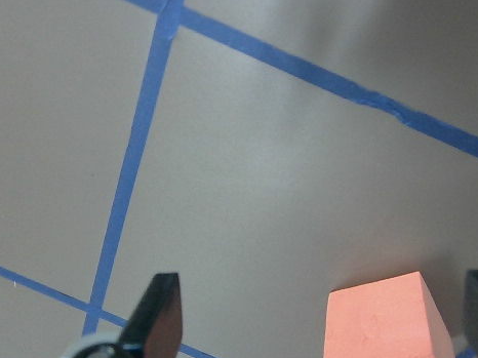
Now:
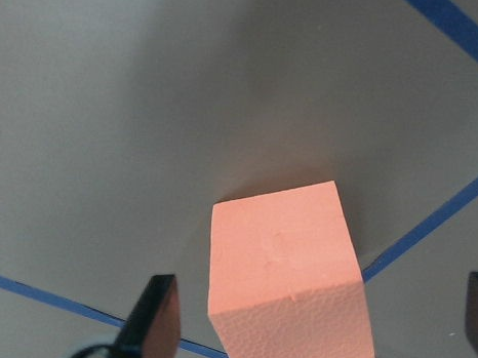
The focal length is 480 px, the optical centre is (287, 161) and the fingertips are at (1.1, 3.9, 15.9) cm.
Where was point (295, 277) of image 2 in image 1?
[384, 350]
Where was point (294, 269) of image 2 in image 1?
[384, 343]
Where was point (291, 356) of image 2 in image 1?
out of view
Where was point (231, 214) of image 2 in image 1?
[341, 300]
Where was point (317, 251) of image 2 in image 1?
[401, 330]
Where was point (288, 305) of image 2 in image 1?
out of view
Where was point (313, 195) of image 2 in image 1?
[401, 284]
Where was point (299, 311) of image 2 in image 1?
out of view
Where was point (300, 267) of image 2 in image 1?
[388, 342]
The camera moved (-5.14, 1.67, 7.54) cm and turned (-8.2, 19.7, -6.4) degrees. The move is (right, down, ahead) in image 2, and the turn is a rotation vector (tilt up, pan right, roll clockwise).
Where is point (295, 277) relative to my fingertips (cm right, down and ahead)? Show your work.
In image 1: (384, 350)
Lens distortion: small
With the camera's turn undone = (384, 350) rotated by (8.2, -19.7, 6.4) degrees = (200, 274)
Shift in x = 200 - 295 = -95 px
Pixels from centre = 200 - 287 = -87 px
Depth = (focal length * move right - pixels from centre * move ahead) / shift = (480 * (-5.14) - (-87) * 7.54) / (-95) = (-2467.2 - (-655.98)) / (-95) = -1811.22 / (-95) = 19.1 cm
Right of the camera = (x - centre x) * depth / focal length = (295 - 287) * 19.1 / 480 = 0.3 cm
Down from the camera = (y - centre y) * depth / focal length = (277 - 161) * 19.1 / 480 = 4.6 cm
From the fingertips = (right, down, depth) - fingertips = (0.3, 4.6, 19.1) - (1.1, 3.9, 15.9) = (-0.8, 0.7, 3.2) cm
Between the fingers? no
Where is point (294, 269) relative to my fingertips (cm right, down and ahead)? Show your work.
In image 1: (384, 343)
Lens distortion: small
With the camera's turn undone = (384, 343) rotated by (8.2, -19.7, 6.4) degrees = (200, 267)
Shift in x = 200 - 294 = -94 px
Pixels from centre = 200 - 287 = -87 px
Depth = (focal length * move right - pixels from centre * move ahead) / shift = (480 * (-5.14) - (-87) * 7.54) / (-94) = (-2467.2 - (-655.98)) / (-94) = -1811.22 / (-94) = 19.3 cm
Right of the camera = (x - centre x) * depth / focal length = (294 - 287) * 19.3 / 480 = 0.3 cm
Down from the camera = (y - centre y) * depth / focal length = (269 - 161) * 19.3 / 480 = 4.3 cm
From the fingertips = (right, down, depth) - fingertips = (0.3, 4.3, 19.3) - (1.1, 3.9, 15.9) = (-0.8, 0.4, 3.4) cm
Between the fingers? no
